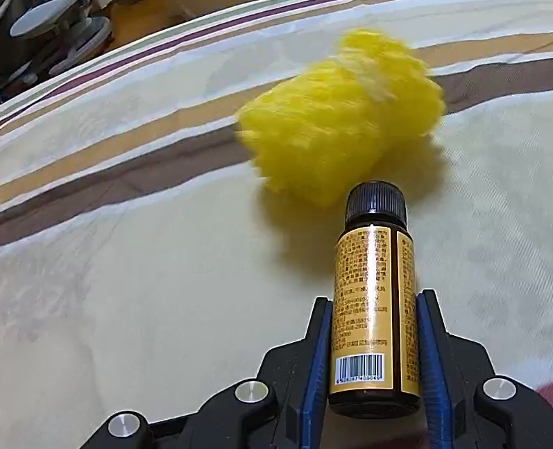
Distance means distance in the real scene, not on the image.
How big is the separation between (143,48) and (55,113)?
84 mm

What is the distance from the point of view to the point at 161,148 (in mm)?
209

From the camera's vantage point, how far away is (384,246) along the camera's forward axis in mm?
113

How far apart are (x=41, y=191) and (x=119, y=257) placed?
0.305 feet

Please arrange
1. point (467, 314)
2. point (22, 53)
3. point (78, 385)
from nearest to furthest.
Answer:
1. point (467, 314)
2. point (78, 385)
3. point (22, 53)

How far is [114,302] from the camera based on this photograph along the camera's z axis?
0.158 m

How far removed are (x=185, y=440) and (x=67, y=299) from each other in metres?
0.116

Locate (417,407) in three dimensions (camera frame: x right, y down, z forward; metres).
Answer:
(0.033, 0.046, 0.095)

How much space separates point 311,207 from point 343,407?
0.081 m

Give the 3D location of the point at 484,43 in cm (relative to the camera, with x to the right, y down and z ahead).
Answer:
(11.3, -10.3, 20.3)

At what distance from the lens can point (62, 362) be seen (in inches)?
5.79

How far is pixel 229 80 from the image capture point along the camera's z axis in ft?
0.771

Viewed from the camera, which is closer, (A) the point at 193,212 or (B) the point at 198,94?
(A) the point at 193,212

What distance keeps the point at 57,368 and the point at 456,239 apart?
158 millimetres

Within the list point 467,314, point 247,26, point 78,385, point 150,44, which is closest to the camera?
point 467,314

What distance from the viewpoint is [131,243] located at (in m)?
0.174

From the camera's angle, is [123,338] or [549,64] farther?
[549,64]

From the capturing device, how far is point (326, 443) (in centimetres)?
10.7

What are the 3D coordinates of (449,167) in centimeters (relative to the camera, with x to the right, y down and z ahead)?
(6.6, -2.2, 15.4)

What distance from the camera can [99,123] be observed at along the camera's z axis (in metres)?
0.248

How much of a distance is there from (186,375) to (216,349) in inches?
0.53

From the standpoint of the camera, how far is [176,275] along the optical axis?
0.158m
